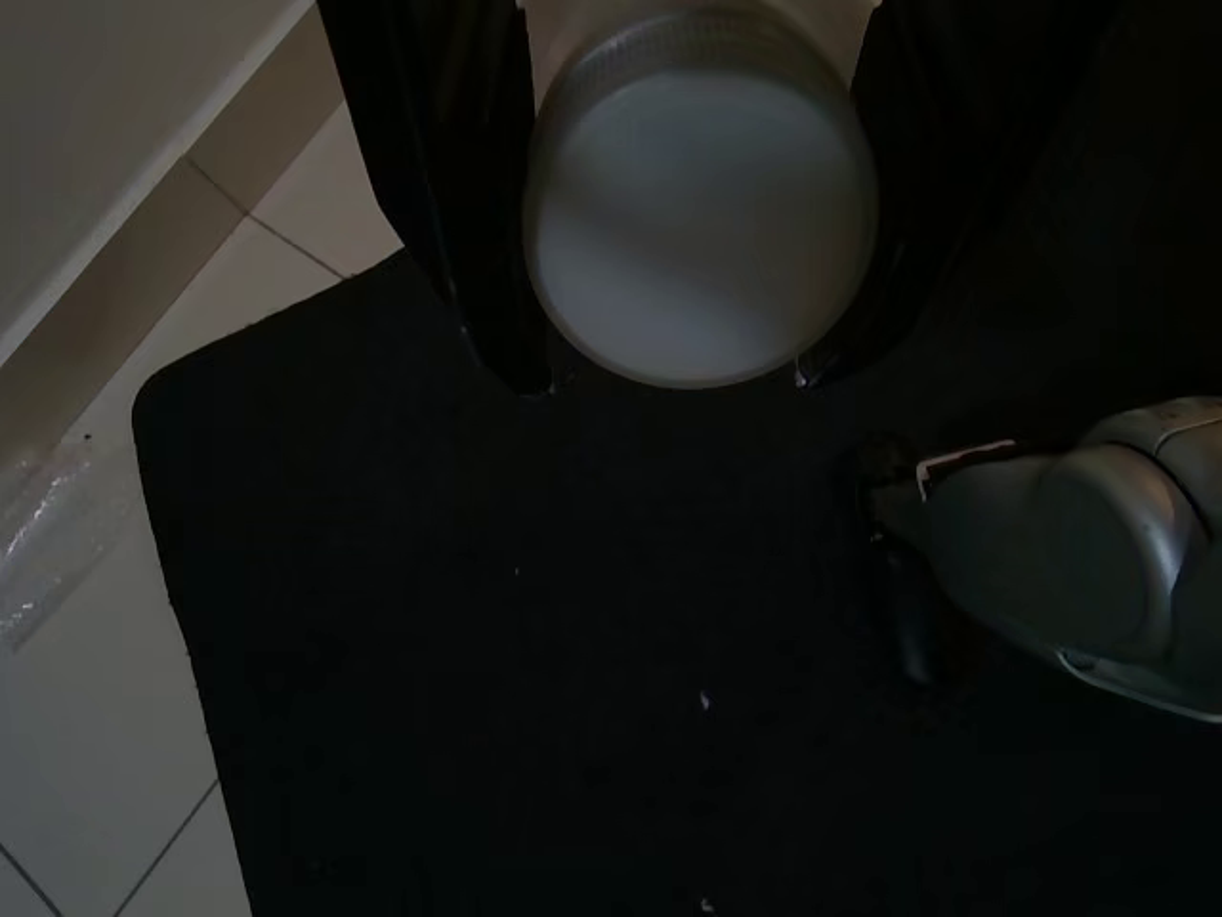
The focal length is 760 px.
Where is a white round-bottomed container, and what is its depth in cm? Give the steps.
Pixel: (697, 214)
Edges: (526, 195), (875, 195)
Size in the image = 875 - 526 = 349 px
Real size ≈ 3.5 cm
Depth = focal length · real size / size in the image = 760 · 3.5 / 349 = 7.6 cm
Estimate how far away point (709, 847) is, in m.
0.52
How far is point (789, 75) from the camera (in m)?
0.07
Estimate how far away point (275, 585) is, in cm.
61.7
